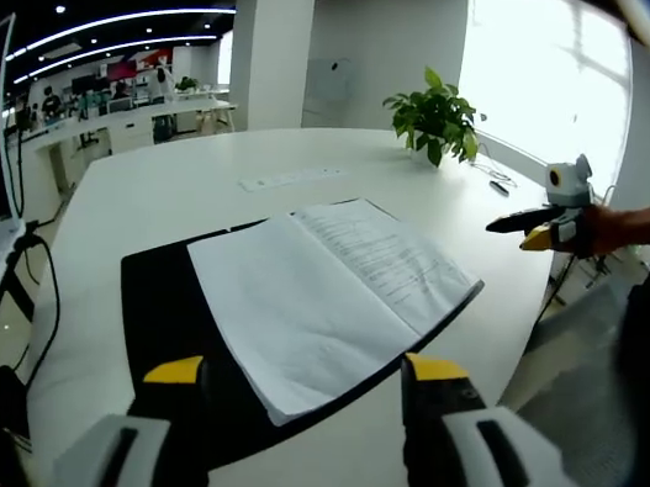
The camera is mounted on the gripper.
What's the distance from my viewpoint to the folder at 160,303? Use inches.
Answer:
Maybe 10.3in.
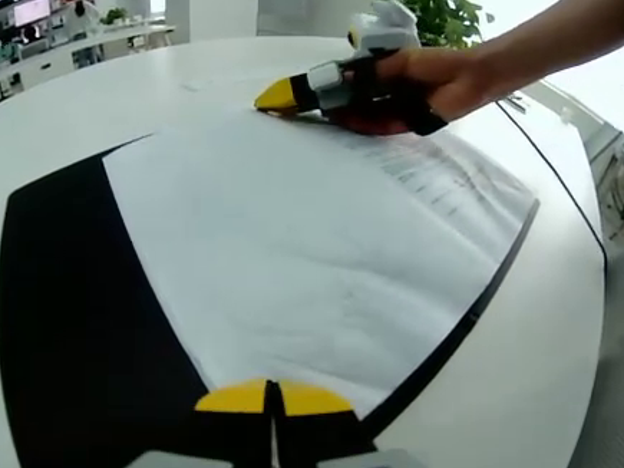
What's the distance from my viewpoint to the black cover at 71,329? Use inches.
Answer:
Maybe 4.5in.
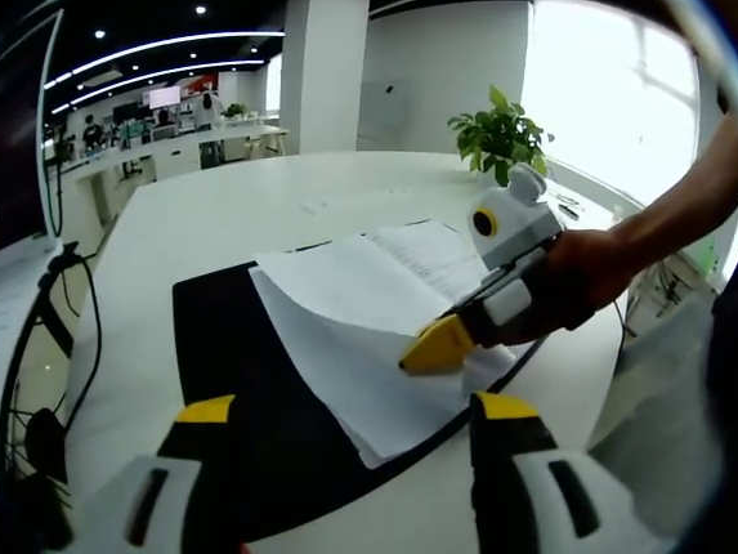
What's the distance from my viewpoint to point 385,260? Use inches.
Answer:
Maybe 15.0in.
